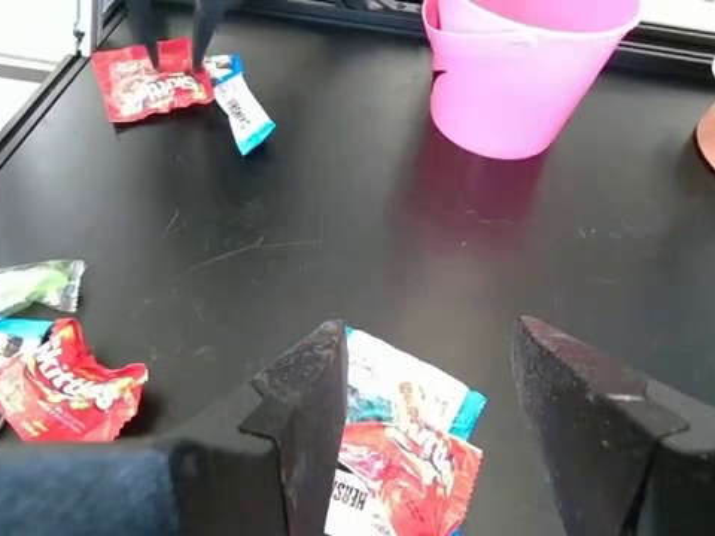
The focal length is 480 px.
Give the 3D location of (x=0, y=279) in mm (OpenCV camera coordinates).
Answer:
(-200, 6, 279)

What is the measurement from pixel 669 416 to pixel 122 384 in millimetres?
243

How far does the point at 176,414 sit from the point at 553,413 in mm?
219

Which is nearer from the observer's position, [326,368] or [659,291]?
[326,368]

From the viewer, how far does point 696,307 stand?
1.030 feet

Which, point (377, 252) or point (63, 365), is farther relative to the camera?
point (377, 252)

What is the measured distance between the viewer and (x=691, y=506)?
0.171 ft

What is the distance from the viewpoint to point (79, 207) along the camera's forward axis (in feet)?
1.093

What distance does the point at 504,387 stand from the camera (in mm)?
273

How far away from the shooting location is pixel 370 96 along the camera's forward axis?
0.429m

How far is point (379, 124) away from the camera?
0.406 m

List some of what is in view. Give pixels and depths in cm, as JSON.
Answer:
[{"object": "blue-and-white sweet", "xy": [405, 383], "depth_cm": 26.2}]

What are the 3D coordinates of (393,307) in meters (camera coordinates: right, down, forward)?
(0.023, 0.024, 0.301)

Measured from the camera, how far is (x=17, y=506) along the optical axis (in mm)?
37

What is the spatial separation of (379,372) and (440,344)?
1.75 inches

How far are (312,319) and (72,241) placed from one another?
164 millimetres

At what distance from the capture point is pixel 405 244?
0.331 meters

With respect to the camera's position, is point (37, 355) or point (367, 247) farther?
point (367, 247)
